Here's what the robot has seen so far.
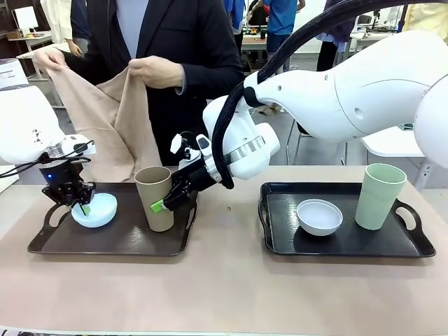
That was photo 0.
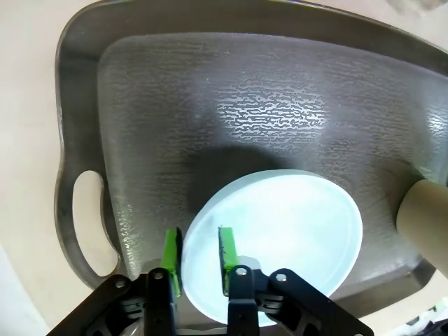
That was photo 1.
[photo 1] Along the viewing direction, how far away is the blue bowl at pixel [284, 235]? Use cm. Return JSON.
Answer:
{"answer_cm": 17.1}
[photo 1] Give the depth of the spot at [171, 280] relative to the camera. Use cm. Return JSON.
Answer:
{"answer_cm": 10.5}
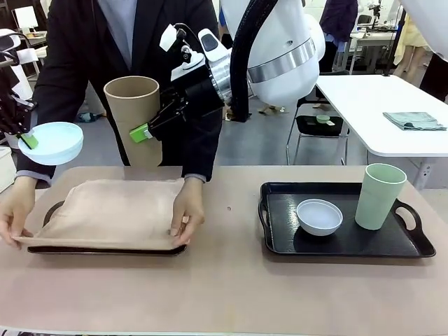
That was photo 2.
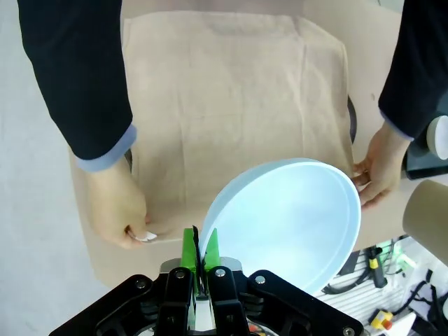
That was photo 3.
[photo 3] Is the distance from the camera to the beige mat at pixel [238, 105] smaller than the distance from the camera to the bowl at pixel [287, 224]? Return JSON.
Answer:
{"answer": false}
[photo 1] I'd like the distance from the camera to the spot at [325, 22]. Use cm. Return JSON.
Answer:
{"answer_cm": 13.7}
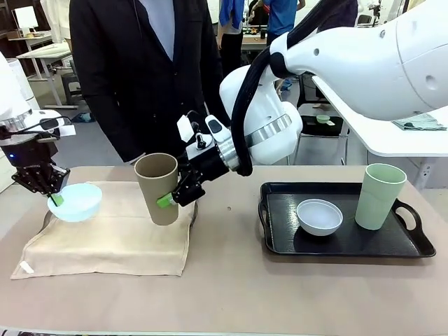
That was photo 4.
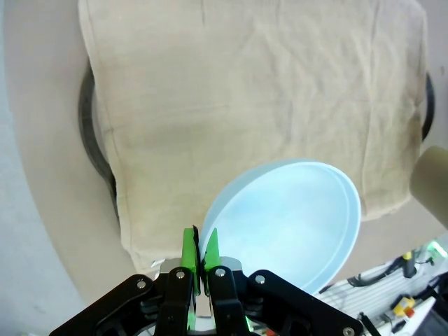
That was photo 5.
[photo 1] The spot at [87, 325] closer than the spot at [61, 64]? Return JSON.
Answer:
{"answer": true}
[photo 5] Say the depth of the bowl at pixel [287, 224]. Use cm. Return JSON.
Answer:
{"answer_cm": 16.5}
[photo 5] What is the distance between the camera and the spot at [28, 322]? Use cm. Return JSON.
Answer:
{"answer_cm": 144.5}
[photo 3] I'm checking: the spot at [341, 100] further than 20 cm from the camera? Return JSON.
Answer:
{"answer": true}
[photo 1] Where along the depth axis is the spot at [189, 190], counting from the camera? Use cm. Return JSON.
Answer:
{"answer_cm": 17.7}
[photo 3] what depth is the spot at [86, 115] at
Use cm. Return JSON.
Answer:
{"answer_cm": 20.7}
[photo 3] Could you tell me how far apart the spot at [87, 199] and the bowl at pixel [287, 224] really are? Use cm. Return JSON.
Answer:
{"answer_cm": 37.1}
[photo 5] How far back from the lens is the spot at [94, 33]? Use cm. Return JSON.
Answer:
{"answer_cm": 18.8}
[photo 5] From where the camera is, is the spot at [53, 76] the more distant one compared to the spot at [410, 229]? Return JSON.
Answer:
{"answer": false}
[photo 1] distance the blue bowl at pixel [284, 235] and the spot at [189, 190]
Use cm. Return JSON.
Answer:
{"answer_cm": 7.4}
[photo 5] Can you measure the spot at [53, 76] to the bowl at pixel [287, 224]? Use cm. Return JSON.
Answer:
{"answer_cm": 25.7}
